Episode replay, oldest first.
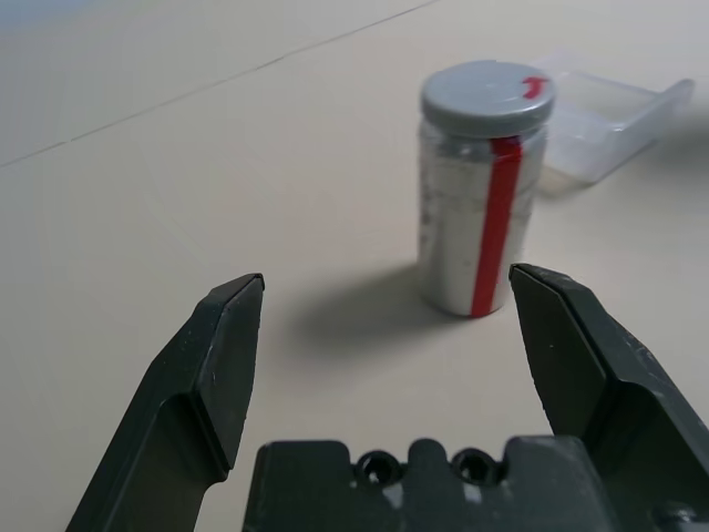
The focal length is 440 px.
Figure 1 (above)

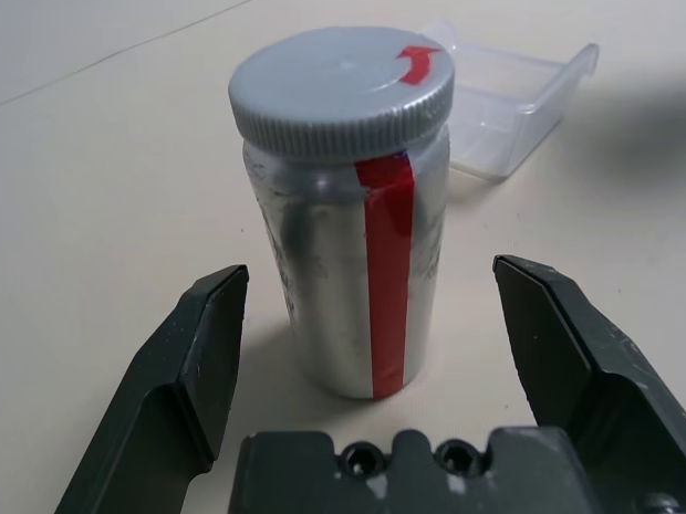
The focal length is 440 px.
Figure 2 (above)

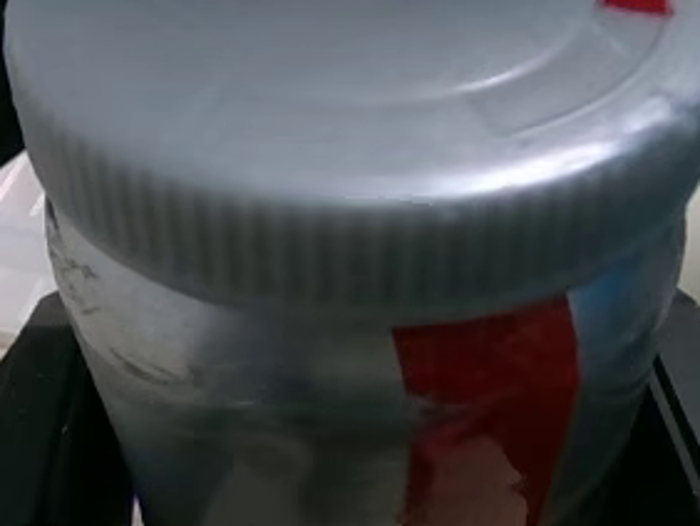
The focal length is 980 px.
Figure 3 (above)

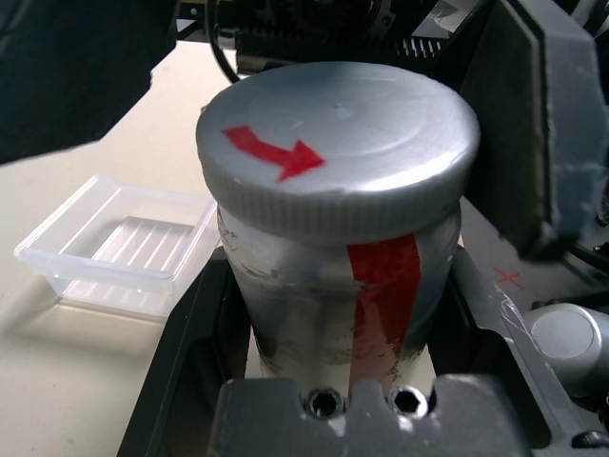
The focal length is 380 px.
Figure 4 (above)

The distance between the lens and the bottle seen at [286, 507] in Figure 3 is 74 millimeters.
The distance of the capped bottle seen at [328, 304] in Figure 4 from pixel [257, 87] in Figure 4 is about 48 millimeters.
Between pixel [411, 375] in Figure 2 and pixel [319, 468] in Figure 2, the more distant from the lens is pixel [411, 375] in Figure 2.
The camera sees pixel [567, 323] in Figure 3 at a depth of 66 millimeters.
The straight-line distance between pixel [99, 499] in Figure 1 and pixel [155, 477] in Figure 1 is 10 millimeters.
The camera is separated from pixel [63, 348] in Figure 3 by 95 millimeters.
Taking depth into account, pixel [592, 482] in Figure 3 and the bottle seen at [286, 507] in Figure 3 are 27 millimeters apart.
